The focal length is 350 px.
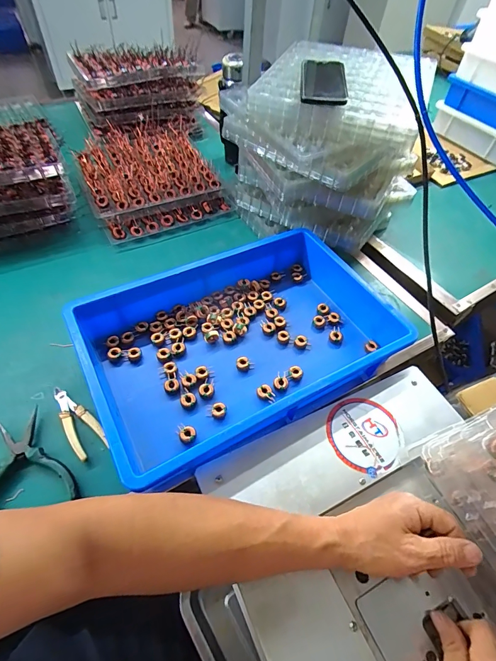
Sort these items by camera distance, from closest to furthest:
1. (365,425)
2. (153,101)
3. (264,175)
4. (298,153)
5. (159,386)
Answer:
(365,425) → (159,386) → (298,153) → (264,175) → (153,101)

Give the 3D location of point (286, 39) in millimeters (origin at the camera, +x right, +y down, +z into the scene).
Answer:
(94, -709, 852)

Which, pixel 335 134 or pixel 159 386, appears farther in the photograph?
pixel 335 134

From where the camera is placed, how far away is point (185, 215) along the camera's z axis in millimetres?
755

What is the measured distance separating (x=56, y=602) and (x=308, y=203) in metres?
0.662

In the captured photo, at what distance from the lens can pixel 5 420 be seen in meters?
0.470

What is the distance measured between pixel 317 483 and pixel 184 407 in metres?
0.202

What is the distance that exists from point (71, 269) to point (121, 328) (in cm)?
20.0

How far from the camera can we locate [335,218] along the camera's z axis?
67.9 centimetres

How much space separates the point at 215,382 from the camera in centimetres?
51.7

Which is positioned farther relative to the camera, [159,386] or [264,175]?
[264,175]

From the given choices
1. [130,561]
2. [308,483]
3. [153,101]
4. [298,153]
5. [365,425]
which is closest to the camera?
[130,561]

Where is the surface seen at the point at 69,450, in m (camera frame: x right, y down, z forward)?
(-0.226, 0.152, 0.443)

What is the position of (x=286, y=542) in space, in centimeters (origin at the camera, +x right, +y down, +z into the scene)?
(3.5, 19.7, 32.4)

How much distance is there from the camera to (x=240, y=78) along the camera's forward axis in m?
0.767

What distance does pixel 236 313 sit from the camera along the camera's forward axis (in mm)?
589

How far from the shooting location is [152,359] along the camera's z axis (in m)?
0.534

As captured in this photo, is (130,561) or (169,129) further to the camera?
(169,129)

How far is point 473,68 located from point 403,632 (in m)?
1.235

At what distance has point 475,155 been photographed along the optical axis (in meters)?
0.995

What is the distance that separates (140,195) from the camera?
0.726 metres

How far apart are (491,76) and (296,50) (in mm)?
571

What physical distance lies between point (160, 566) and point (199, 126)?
3.247ft
